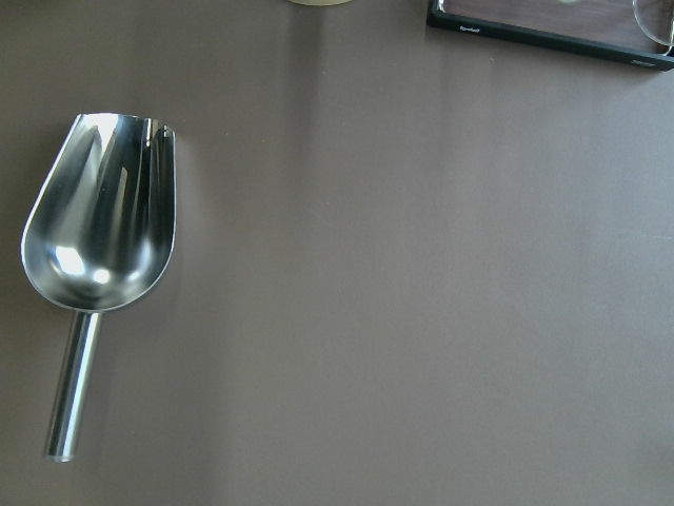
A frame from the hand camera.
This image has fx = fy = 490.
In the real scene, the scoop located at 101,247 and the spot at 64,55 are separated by 0.149 metres, point to point.
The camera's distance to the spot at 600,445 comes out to 0.393 metres.
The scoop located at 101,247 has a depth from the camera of 0.349 metres.
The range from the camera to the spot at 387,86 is 0.383 metres.
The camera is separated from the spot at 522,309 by 0.389 metres.
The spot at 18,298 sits 0.360 metres from the camera.
